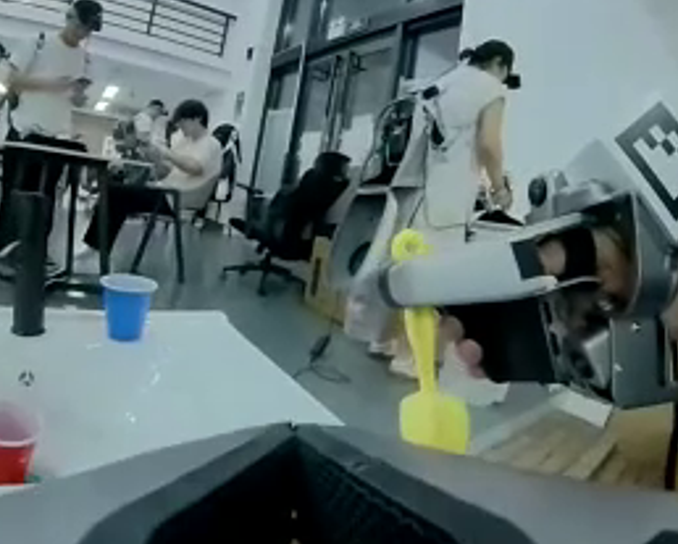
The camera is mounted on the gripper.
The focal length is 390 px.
deeper of the surface at (597, 169) and the surface at (382, 403) = The surface at (382, 403)
range to the surface at (450, 32) = 3.18 meters
Euclidean distance the surface at (597, 169) to the surface at (566, 445) = 1.82 meters
the surface at (566, 445) depth estimate = 1.59 meters
distance camera to the surface at (303, 109) = 4.78 meters
sensor-to-surface at (553, 40) distance = 2.13 meters
3D dist the surface at (450, 32) to the surface at (303, 109) = 2.19 meters
